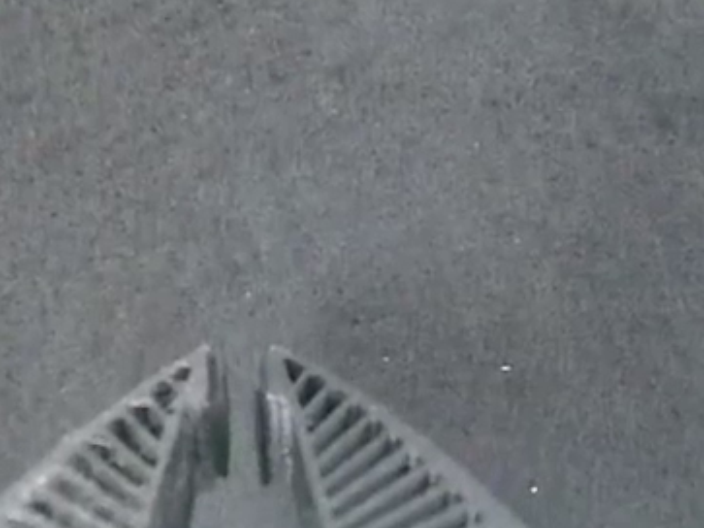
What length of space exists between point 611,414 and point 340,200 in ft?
0.211

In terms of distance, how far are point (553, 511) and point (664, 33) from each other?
0.101 m

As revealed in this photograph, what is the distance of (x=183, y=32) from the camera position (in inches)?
7.04

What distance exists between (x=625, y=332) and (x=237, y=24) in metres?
0.099

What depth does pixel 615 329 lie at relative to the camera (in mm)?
170

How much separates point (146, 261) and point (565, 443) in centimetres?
8.5

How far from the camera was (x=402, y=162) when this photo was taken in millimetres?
175

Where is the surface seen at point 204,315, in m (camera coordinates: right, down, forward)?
(-0.028, 0.010, 0.163)

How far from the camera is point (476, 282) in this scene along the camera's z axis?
170 millimetres

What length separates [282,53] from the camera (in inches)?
7.07

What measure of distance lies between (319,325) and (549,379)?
0.144 ft

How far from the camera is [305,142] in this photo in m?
0.175

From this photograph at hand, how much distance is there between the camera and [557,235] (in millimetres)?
174

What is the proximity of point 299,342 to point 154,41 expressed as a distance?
69mm

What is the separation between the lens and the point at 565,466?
16.2cm

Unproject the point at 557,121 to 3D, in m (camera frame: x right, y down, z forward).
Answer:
(0.041, -0.029, 0.181)

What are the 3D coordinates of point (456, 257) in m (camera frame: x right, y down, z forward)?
(0.020, -0.001, 0.171)

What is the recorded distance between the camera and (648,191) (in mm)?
178
